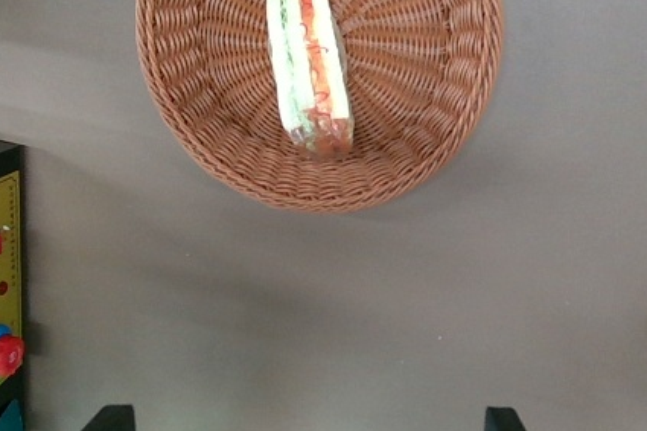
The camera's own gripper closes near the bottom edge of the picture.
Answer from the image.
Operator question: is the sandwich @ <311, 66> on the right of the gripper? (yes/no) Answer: No
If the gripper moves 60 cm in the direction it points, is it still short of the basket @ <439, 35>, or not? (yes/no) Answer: No
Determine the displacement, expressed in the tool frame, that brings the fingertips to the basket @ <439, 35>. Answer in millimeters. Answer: Right: 83 mm, up: 155 mm, forward: 368 mm
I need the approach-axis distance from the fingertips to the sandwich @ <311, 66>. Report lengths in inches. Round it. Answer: ~12 in
